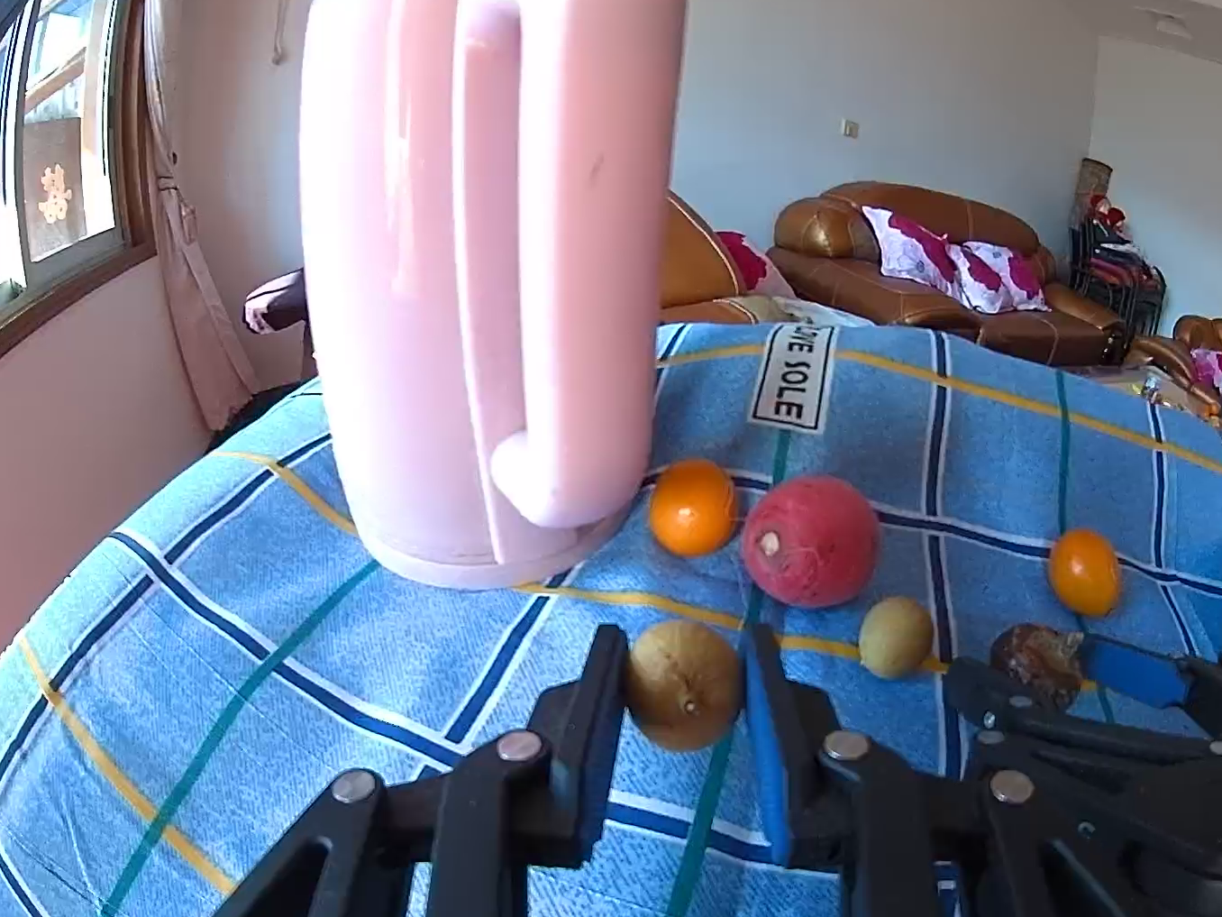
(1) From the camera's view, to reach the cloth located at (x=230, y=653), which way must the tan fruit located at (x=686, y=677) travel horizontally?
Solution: left
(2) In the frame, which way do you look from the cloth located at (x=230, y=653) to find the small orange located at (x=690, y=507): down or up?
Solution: up
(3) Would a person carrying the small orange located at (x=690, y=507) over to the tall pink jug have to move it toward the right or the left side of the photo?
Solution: left
